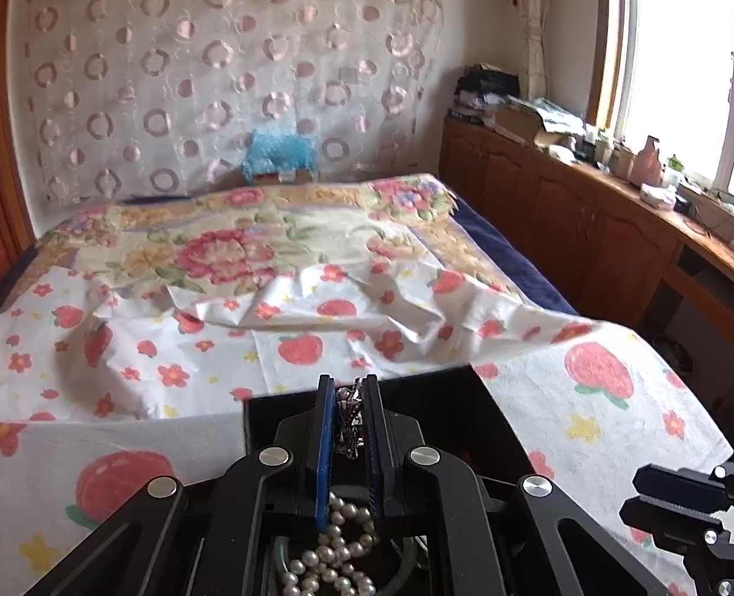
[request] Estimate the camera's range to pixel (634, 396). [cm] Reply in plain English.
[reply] Pixel (634, 396) is at a depth of 25.7 centimetres.
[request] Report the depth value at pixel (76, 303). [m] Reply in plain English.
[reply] Relative to the camera, pixel (76, 303) sits at a depth of 0.630 metres.
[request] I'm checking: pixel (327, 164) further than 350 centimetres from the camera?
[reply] no
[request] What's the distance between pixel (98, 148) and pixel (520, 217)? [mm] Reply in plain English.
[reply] Pixel (98, 148) and pixel (520, 217) are 2160 millimetres apart.
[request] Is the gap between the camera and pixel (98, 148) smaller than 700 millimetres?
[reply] no
